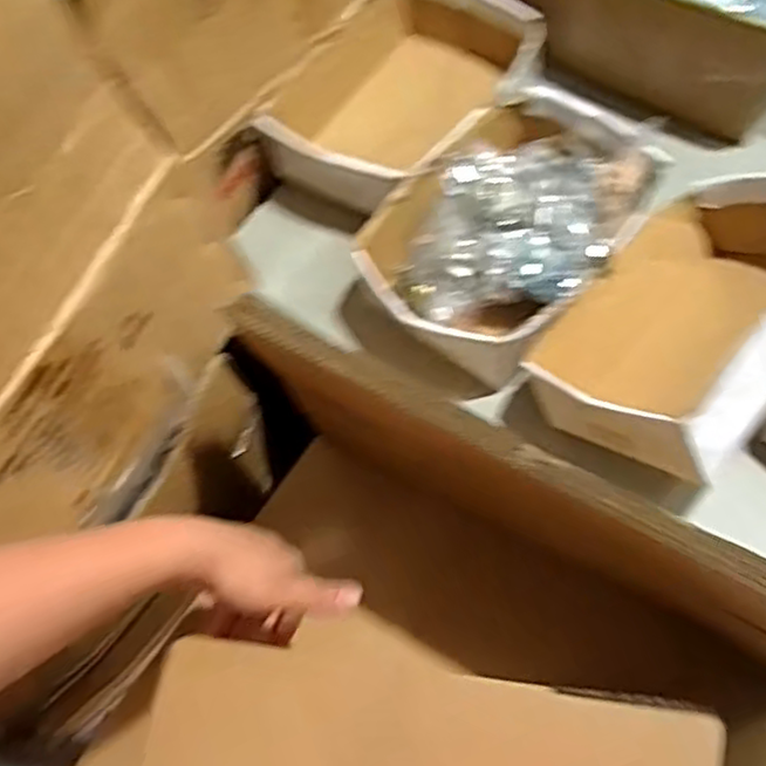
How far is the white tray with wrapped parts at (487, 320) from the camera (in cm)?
68.6
